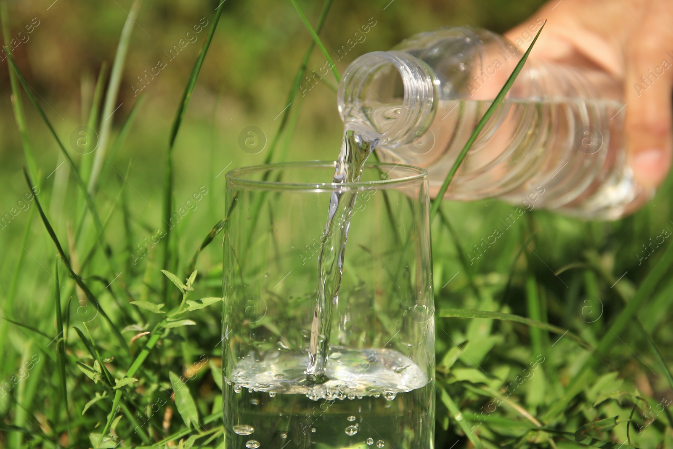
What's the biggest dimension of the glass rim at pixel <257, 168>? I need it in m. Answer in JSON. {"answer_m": 0.064}
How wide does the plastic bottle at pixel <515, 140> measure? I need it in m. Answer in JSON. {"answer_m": 0.065}
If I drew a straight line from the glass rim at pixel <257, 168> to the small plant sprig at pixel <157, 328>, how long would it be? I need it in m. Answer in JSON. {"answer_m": 0.063}
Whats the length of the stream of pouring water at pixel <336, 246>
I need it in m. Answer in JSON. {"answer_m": 0.082}
